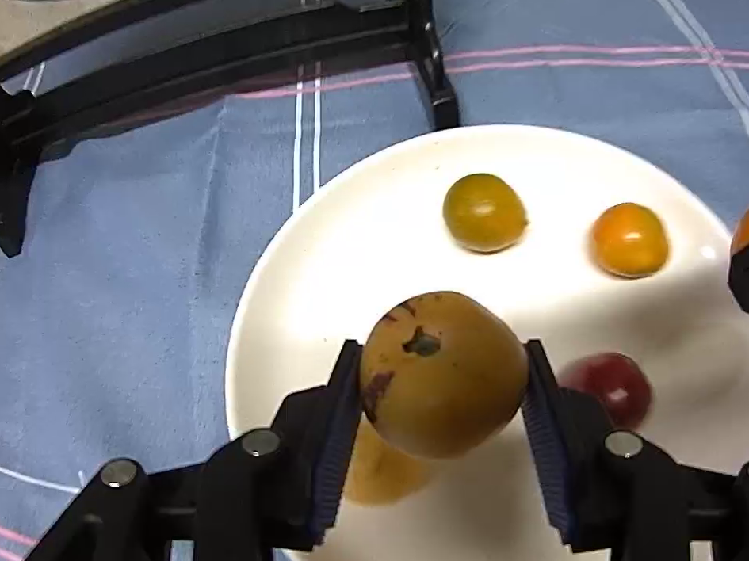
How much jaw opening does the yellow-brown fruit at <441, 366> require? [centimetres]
It's about 3.8 centimetres across.
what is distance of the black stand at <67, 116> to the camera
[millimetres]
Close to 280 millimetres.
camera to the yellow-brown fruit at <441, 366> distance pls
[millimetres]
Close to 100 millimetres.
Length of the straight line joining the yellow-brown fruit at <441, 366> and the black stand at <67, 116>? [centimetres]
Somewhere around 35.0 centimetres.
